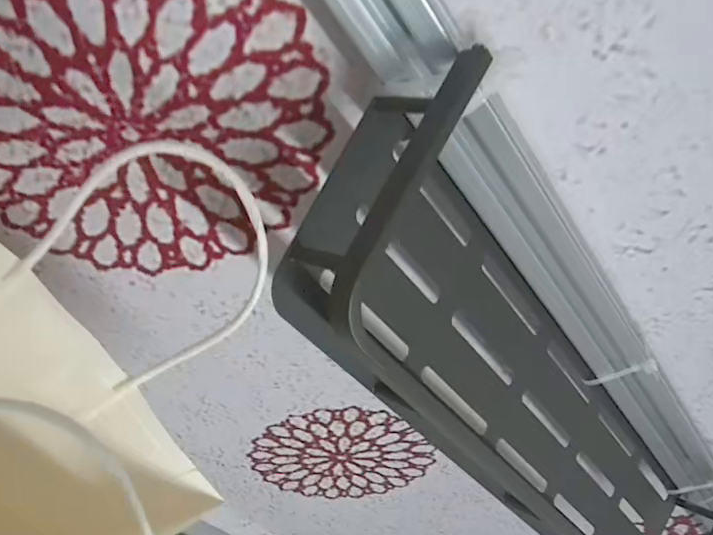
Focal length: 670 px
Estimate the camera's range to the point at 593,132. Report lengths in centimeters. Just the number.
37.4
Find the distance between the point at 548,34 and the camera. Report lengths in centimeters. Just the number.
33.2
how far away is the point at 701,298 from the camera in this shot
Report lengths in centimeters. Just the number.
47.8
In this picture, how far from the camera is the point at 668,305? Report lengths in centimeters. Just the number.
48.0
